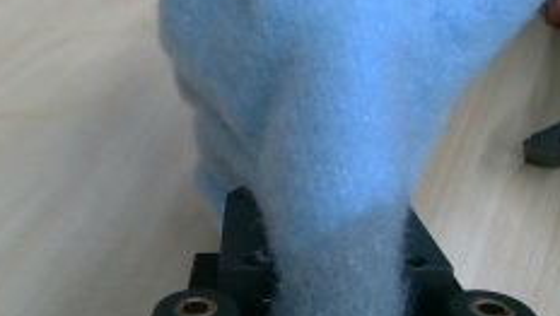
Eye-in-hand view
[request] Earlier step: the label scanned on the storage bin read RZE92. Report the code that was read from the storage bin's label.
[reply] RZE92
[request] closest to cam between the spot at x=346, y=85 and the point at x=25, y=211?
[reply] The spot at x=346, y=85
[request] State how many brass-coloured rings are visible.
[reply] Two rings
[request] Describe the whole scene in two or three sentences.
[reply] A fuzzy light blue piece of fabric fills the middle of the view, lying over the black gripper at the bottom. Behind it is a pale surface with a wood-like grain. Part of a dark object shows at the right edge.
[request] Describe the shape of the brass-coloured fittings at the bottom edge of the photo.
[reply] They are round and ring-shaped, each with a dark centre.
